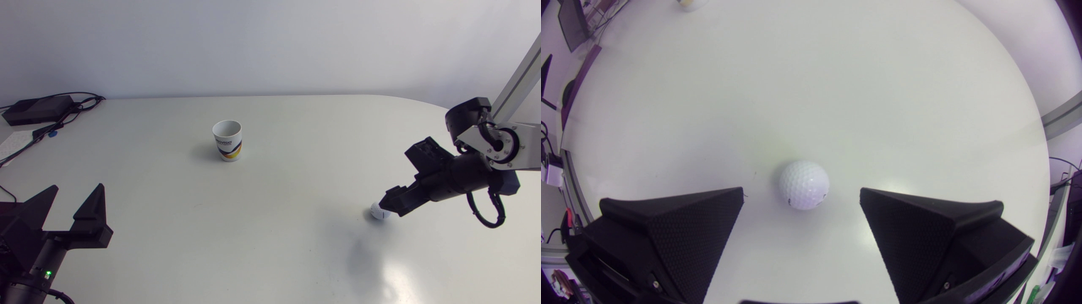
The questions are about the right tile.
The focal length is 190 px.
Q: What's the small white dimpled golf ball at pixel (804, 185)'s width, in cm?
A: 4.2
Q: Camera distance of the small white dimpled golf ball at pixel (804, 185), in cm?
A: 15.0
